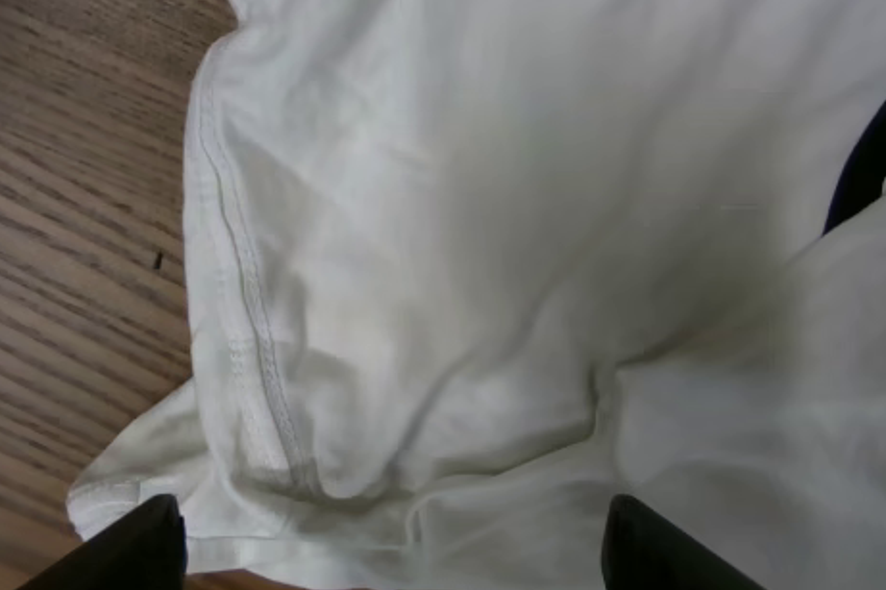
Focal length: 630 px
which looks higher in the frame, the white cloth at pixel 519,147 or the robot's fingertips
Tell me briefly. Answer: The white cloth at pixel 519,147 is higher in the frame.
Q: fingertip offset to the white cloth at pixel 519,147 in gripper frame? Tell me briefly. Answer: About 1.1in to the right, 1.7in up and 2.9in forward.
